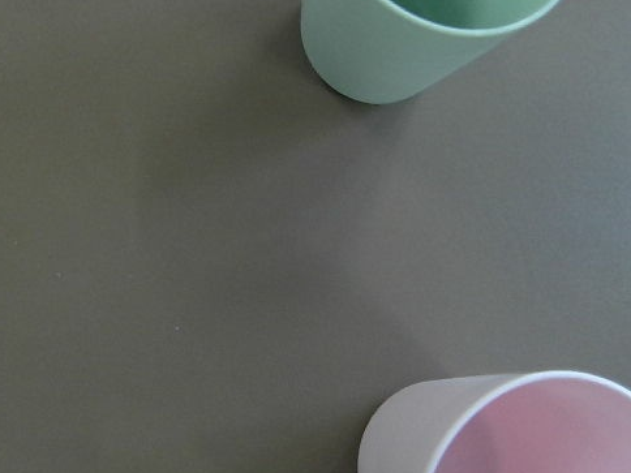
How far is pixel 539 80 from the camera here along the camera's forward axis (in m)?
0.253

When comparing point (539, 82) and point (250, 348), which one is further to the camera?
point (539, 82)

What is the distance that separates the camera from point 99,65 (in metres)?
0.218

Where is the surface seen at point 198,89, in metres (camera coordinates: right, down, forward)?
(-0.043, -0.054, 0.224)

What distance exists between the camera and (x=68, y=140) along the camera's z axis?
21.2 centimetres

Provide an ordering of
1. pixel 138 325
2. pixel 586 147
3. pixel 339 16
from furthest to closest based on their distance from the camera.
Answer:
pixel 586 147, pixel 138 325, pixel 339 16

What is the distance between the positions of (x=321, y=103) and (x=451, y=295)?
0.089 metres

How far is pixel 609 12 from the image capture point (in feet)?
0.869

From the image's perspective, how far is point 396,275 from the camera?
0.229m

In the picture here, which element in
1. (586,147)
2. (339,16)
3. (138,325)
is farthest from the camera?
(586,147)

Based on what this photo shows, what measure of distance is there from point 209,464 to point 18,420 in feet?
0.207

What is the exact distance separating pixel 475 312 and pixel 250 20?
5.56 inches

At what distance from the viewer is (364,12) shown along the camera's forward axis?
0.534 feet

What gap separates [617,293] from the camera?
9.68 inches

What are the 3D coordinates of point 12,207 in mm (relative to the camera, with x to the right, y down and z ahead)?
(-102, -10, 206)

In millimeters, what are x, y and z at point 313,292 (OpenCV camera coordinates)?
(-1, 20, 222)

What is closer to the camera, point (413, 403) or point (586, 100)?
point (413, 403)

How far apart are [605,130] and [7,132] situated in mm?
234

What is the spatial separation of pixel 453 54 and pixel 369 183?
71 mm

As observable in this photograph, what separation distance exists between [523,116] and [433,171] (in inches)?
1.86

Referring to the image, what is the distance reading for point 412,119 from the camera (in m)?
0.239

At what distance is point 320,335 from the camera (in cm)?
22.0

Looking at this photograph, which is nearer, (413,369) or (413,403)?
(413,403)
